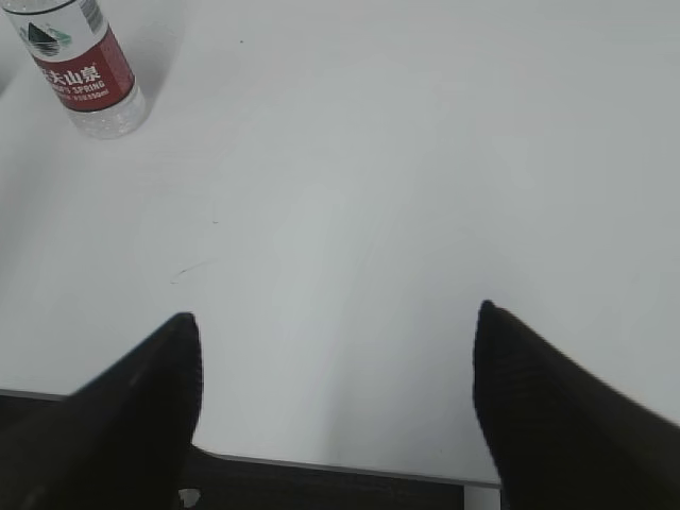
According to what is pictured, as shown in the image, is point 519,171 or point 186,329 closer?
point 186,329

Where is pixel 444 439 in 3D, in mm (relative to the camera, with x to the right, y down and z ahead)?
(60, 120, 309)

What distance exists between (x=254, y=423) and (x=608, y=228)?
0.282m

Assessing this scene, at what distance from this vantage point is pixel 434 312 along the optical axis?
1.161 ft

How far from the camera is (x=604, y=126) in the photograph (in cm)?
43.8

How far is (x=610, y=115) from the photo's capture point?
0.445 m

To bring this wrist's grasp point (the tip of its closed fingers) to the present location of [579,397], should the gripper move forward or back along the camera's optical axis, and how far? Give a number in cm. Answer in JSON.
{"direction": "back", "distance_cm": 3.9}

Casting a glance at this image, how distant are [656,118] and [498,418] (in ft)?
1.405

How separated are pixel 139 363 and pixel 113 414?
0.015 metres

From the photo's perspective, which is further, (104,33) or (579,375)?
(104,33)

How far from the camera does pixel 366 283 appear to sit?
369 millimetres

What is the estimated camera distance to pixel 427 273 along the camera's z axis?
14.58 inches

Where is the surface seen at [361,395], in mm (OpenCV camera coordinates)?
(12, 100, 326)

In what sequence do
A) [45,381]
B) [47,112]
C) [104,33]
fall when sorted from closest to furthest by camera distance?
[45,381] → [104,33] → [47,112]

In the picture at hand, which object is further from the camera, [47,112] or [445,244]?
[47,112]

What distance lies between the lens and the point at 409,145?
44.1 centimetres

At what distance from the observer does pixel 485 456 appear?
303mm

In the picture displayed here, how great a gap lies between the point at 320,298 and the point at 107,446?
29.1 cm

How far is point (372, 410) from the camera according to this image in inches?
12.62

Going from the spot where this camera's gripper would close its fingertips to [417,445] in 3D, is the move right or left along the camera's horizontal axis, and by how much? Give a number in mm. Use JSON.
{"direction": "right", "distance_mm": 45}

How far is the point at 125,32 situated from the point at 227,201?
0.876 ft

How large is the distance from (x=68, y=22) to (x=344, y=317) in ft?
0.943

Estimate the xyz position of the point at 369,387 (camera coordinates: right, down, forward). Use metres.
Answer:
(0.017, 0.095, 0.329)

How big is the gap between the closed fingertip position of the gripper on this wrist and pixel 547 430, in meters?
0.050

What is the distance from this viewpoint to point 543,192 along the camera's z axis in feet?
1.325

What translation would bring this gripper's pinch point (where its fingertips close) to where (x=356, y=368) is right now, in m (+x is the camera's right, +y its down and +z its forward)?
(0.010, 0.060, 0.215)

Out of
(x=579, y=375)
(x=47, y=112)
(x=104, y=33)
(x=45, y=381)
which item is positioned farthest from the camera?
(x=47, y=112)
